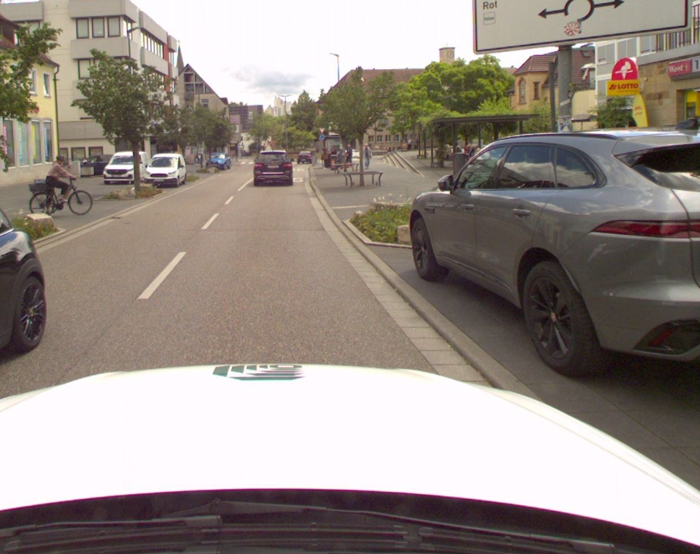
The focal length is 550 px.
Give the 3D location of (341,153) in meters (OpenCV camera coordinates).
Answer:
(-0.66, -8.59, 38.72)

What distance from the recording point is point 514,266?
459cm

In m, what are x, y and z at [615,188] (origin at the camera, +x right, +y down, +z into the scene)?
(1.60, -0.56, 3.68)

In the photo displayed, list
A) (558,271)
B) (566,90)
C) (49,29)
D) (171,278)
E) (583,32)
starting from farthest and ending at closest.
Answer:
(566,90) → (49,29) → (583,32) → (171,278) → (558,271)

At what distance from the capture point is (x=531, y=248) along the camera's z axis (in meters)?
4.48

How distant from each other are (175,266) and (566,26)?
645 centimetres

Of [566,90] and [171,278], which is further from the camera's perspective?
[566,90]

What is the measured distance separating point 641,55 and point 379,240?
10978 millimetres

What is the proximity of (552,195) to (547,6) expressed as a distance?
4901 millimetres

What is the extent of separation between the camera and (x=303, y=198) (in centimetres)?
1886

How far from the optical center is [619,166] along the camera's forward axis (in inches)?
145

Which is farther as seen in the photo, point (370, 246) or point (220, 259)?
point (370, 246)

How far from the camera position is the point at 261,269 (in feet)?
24.8

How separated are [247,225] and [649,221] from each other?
9.50 m

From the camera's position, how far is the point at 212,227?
1162 cm

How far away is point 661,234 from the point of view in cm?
340

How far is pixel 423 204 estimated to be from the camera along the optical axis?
6763 millimetres

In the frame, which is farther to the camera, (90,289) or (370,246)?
(370,246)

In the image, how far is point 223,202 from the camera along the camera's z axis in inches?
703

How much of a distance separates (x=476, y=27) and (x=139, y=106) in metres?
15.7

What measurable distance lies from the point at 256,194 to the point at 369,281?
14.5m

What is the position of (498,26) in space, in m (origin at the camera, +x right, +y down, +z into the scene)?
(2.18, -3.62, 8.01)

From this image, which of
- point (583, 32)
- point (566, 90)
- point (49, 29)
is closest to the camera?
point (583, 32)
